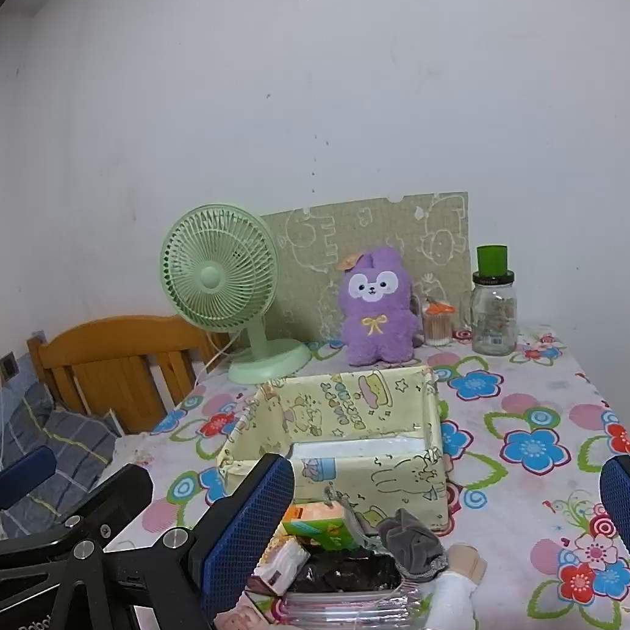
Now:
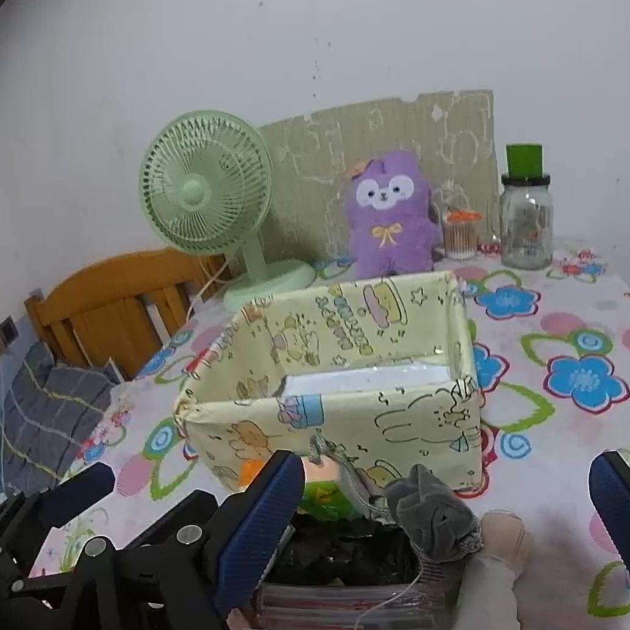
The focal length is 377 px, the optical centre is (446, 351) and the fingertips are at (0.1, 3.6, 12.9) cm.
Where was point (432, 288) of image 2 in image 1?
[412, 379]
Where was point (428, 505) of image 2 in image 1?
[408, 533]
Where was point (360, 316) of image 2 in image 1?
[355, 399]
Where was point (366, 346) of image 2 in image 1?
[360, 422]
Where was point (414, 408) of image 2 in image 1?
[398, 469]
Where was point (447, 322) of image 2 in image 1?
[422, 406]
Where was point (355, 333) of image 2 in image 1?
[351, 412]
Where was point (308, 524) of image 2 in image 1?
[319, 551]
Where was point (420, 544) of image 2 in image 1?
[402, 563]
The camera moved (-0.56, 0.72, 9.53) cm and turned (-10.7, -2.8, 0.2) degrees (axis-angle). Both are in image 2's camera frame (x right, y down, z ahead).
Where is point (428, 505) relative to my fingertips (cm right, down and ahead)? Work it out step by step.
Same point in image 1: (408, 533)
Lens distortion: too large to triangulate
Estimated depth ≈ 17.8 cm
Right of the camera ≈ -0.9 cm
Down from the camera ≈ 7.8 cm
From the fingertips = (right, down, depth) - fingertips = (-0.9, 7.8, 17.8) - (0.1, 3.6, 12.9) = (-1.0, 4.2, 4.9) cm
Between the fingers? no
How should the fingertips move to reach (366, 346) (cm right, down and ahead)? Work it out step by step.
Same point in image 1: (360, 422)
Lens distortion: too large to triangulate
Estimated depth ≈ 34.0 cm
Right of the camera = (x - centre x) · depth / focal length = (366 - 446) · 34.0 / 377 = -7.2 cm
Down from the camera = (y - centre y) · depth / focal length = (346 - 351) · 34.0 / 377 = -0.5 cm
From the fingertips = (right, down, depth) - fingertips = (-7.2, -0.5, 34.0) - (0.1, 3.6, 12.9) = (-7.3, -4.1, 21.1) cm
Between the fingers? no
